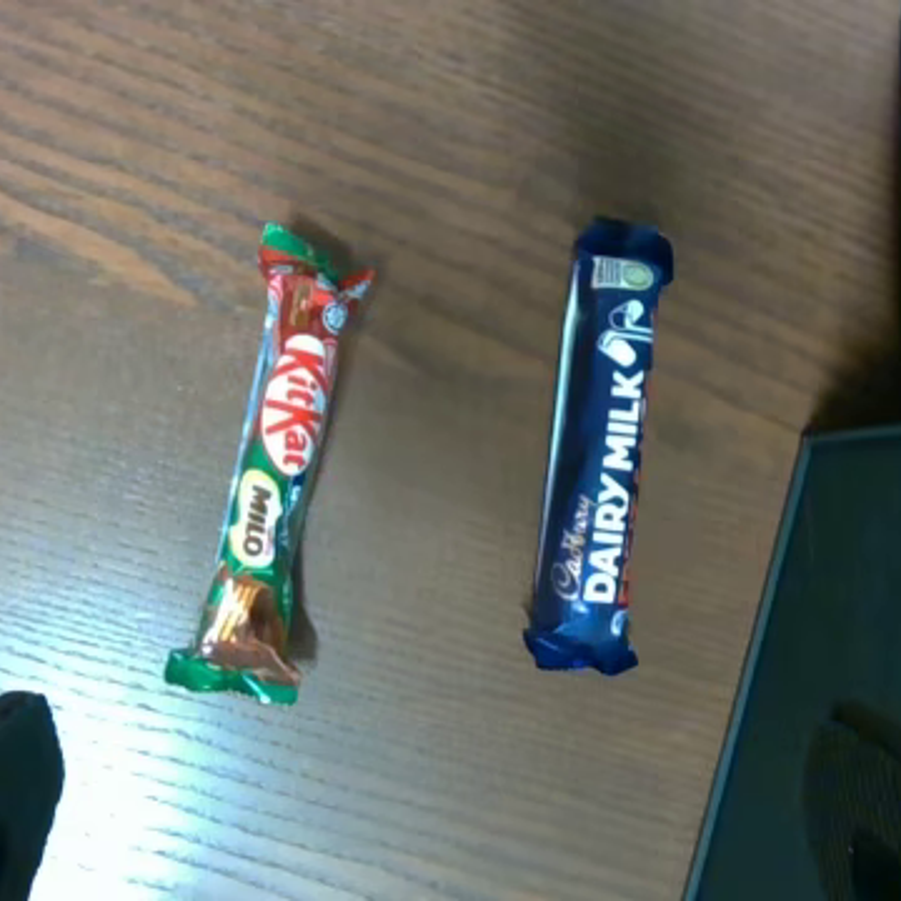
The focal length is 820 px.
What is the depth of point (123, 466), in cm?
25.7
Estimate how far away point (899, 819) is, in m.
0.076
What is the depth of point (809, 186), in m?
0.294
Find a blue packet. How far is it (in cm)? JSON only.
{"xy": [576, 636], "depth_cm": 25.5}
